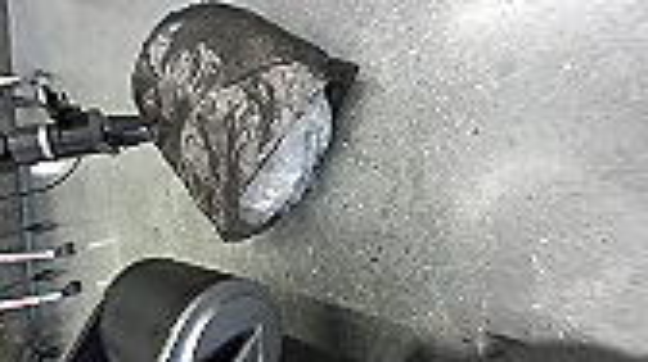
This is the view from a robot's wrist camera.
distance to the rounded black housing at (144, 302) minus distance to the grey-rimmed cap at (237, 333) - 4.7cm
pixel (113, 298) observed depth - 38.6cm
depth offset pixel (94, 279) relative to pixel (634, 179) - 103.4cm
less depth (pixel (553, 336) vs pixel (86, 32)) - pixel (553, 336)
